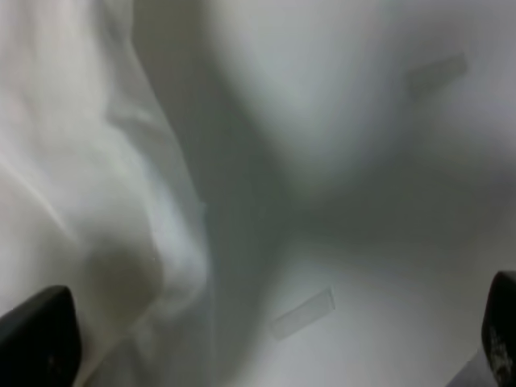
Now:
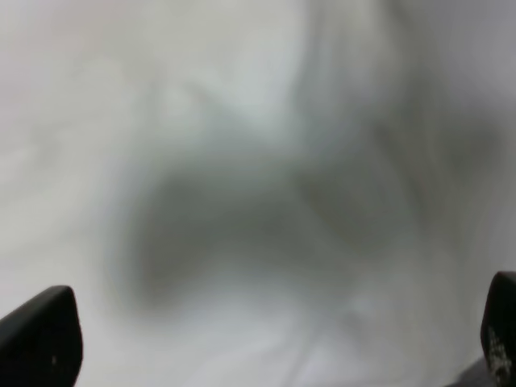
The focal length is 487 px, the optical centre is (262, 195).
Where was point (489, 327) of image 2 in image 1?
on the gripper
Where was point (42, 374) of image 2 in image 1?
on the gripper
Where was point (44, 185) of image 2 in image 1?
out of view
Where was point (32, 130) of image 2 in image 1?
out of view
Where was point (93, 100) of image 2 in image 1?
out of view
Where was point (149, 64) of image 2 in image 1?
out of view
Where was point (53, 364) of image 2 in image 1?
on the gripper
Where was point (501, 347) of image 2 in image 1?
on the gripper
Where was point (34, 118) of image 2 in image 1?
out of view
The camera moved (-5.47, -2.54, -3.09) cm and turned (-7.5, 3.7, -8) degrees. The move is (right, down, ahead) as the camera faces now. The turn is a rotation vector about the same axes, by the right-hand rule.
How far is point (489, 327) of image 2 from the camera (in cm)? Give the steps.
In image 1: it moves with the camera, so can't triangulate
Depth ≈ 9.9 cm
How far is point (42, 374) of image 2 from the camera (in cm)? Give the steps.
In image 1: it moves with the camera, so can't triangulate
Depth ≈ 8.7 cm
